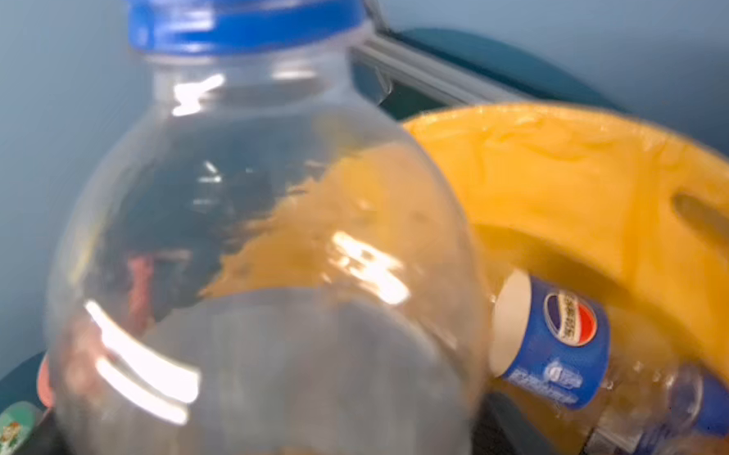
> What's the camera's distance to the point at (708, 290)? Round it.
Looks like 31 cm.
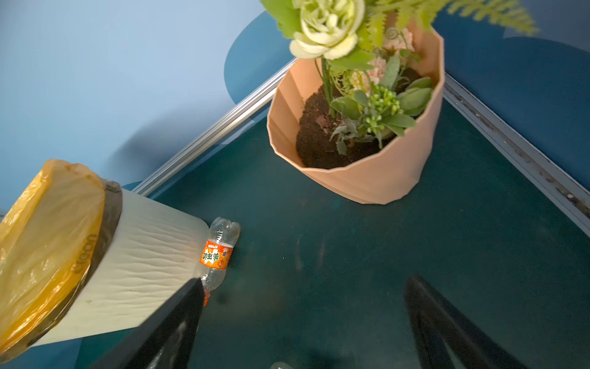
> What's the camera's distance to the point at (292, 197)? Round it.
Looks like 43 cm.
